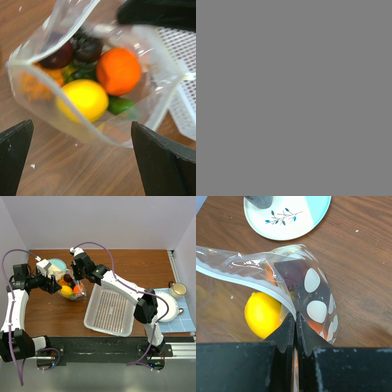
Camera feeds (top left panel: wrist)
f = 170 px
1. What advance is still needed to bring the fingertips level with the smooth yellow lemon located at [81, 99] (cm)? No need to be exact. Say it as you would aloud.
Seven centimetres.
